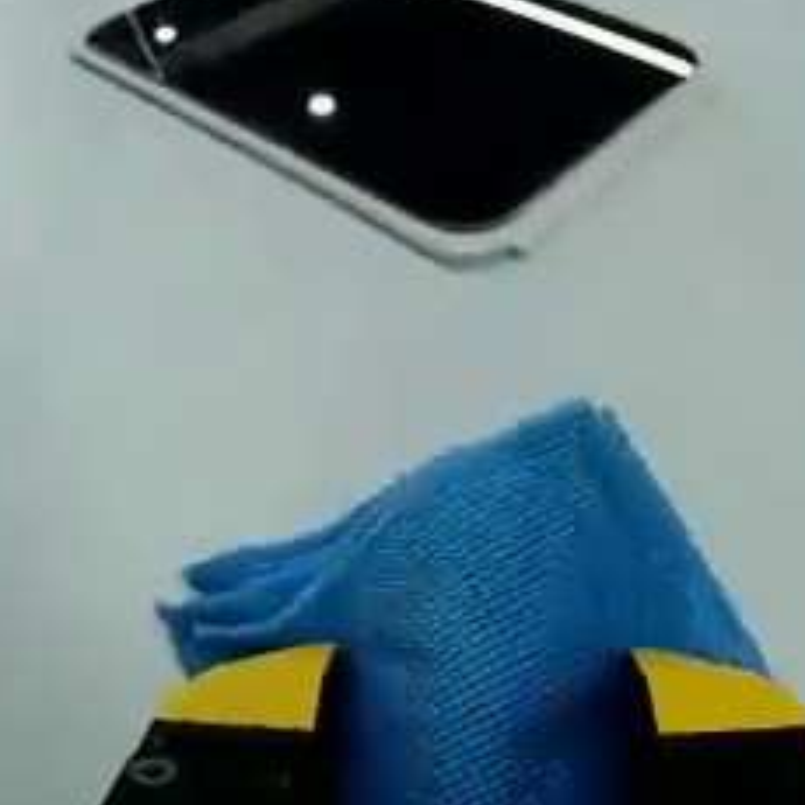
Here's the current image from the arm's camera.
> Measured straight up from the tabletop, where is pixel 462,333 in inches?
0 inches
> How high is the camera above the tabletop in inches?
5 inches
